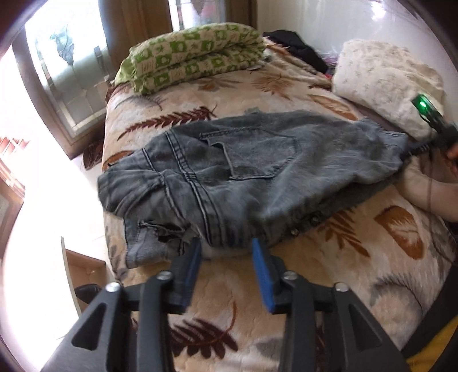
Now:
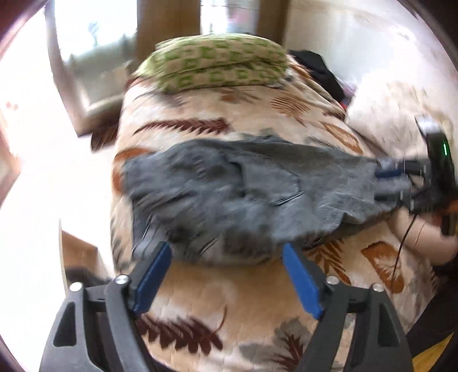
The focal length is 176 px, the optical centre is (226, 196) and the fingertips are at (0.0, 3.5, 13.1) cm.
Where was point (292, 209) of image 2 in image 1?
[286, 181]
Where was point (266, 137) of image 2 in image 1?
[251, 114]
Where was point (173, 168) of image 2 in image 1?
[153, 161]
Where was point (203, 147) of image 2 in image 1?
[180, 134]
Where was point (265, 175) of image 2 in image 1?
[252, 149]
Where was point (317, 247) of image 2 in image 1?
[325, 221]
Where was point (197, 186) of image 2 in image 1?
[175, 174]
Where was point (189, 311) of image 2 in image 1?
[195, 312]
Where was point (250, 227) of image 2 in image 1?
[236, 209]
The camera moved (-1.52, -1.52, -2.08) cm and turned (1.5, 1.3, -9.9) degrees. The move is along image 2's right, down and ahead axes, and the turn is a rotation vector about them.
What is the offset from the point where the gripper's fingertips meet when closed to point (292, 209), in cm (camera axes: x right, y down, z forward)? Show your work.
Match in image 1: (286, 181)
Lens distortion: small
With the camera's turn undone = (286, 181) rotated by (-1.5, -1.3, 9.9) degrees = (283, 196)
Parallax in y = 196 - 209 = -13 px
Pixels from centre = 196 - 196 = 0 px
Depth = (focal length * move down - pixels from centre * move ahead) / parallax = (176 * (-1.52) - 0 * (-2.08)) / (-13) = (-267.52 - 0) / (-13) = -267.52 / (-13) = 20.6 cm
Right of the camera: about 8.2 cm
Down from the camera: about 1.6 cm
Offset = (right, down, depth) - fingertips = (8.2, 1.6, 20.6) - (0.0, 3.5, 13.1) = (8.2, -1.9, 7.5) cm
Would the fingertips close on that exact spot? no
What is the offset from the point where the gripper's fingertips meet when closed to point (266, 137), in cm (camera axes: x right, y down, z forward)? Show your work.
Match in image 1: (251, 114)
Lens distortion: too large to triangulate
Depth: about 31.8 cm
Right of the camera: about 7.6 cm
Down from the camera: about -11.2 cm
Offset = (right, down, depth) - fingertips = (7.6, -11.2, 31.8) - (0.0, 3.5, 13.1) = (7.6, -14.7, 18.7) cm
Would the fingertips close on that exact spot? no
